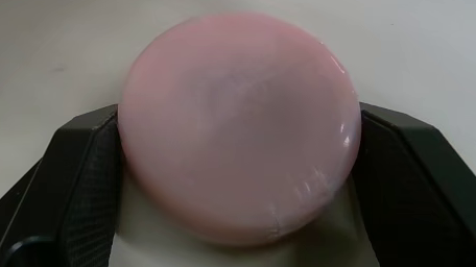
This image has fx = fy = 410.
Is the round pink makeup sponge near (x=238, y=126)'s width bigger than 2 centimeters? yes
